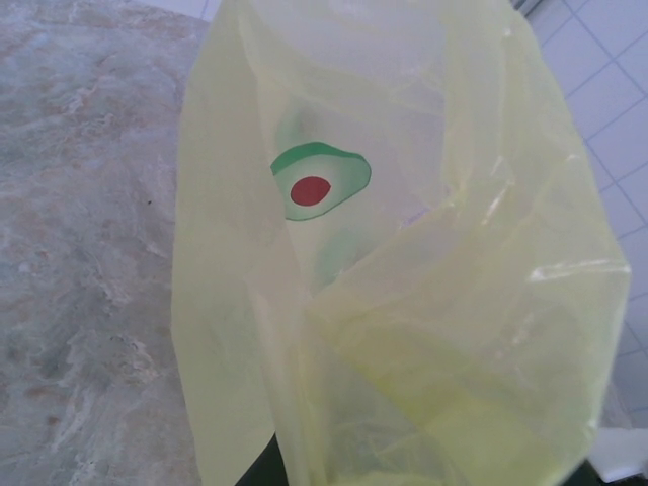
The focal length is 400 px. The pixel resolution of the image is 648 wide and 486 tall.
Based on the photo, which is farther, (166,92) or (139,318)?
(166,92)

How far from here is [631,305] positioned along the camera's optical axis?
53.0 cm

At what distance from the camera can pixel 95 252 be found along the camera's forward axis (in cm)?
25.5

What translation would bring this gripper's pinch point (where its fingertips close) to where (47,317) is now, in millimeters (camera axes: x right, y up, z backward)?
(-158, -8, -127)

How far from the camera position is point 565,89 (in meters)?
0.579

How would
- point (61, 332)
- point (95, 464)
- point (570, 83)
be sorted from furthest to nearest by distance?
point (570, 83), point (61, 332), point (95, 464)

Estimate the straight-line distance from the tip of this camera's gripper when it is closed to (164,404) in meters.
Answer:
0.176

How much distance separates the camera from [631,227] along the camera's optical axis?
52.6 centimetres

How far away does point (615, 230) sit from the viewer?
0.541 m

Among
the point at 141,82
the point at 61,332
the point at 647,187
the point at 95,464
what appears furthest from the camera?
the point at 647,187

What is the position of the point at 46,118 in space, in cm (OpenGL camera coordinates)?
(-20.0, 9.1, -28.4)

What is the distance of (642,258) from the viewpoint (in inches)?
20.39

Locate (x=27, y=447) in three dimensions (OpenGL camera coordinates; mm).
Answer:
(-144, -99, -192)

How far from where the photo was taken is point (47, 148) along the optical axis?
273 mm

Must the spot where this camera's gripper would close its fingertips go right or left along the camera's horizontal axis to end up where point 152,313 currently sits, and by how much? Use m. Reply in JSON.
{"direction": "left", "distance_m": 0.111}

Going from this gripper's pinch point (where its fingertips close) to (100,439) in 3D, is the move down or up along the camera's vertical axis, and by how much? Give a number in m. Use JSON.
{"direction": "down", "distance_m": 0.070}

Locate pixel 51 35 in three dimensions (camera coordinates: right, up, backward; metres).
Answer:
(-0.224, 0.172, -0.323)

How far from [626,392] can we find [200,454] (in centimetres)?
58.2

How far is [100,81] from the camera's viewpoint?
12.80 inches

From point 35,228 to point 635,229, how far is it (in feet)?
2.154

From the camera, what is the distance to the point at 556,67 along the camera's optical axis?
587mm

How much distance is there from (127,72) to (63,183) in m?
0.135

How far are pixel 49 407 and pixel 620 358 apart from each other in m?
0.651

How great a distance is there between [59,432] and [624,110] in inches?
27.05

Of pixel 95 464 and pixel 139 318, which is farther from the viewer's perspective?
pixel 139 318

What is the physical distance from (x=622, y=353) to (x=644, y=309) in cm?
6.9

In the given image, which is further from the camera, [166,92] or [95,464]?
[166,92]
